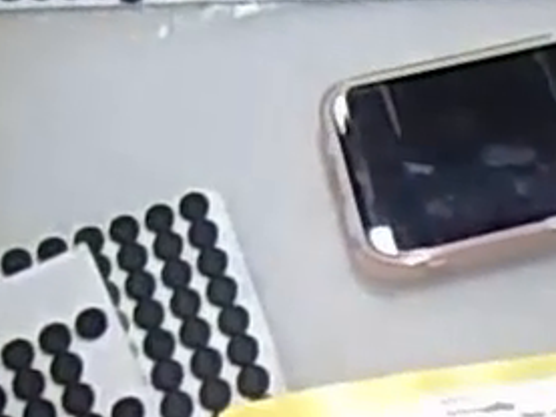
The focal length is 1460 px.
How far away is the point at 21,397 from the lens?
437 mm

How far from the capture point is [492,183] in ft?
1.484

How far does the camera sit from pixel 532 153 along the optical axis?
456 millimetres

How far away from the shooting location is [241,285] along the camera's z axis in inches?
17.78

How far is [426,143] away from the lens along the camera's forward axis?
0.465 m

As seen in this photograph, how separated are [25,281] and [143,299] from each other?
1.49 inches

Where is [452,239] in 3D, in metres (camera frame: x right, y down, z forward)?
(0.053, 0.009, 0.443)

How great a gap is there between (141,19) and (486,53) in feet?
0.404

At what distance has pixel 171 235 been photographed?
464 mm

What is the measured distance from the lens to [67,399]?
0.435 metres

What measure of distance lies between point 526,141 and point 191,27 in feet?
0.423

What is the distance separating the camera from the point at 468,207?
0.448m

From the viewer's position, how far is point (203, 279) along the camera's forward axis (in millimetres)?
455

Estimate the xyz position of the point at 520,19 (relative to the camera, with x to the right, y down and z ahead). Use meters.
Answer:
(0.083, -0.065, 0.494)

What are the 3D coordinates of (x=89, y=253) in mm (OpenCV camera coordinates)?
(-58, 14, 462)
